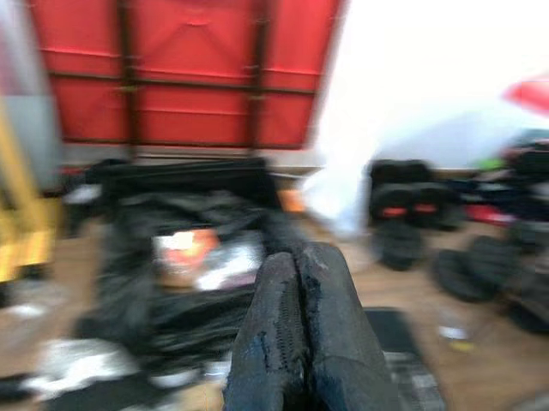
| distance camera to point [51, 239] | 101 cm |
| depth reading for point [296, 256] | 9 cm |
| spatial distance point [144, 330] to point [51, 239] | 54 cm |
| point [144, 330]-to-point [436, 376] depth gap | 23 cm |
| camera depth of point [274, 270] | 9 cm |
| point [171, 379] camera depth | 76 cm |
| camera range to point [258, 219] | 93 cm |
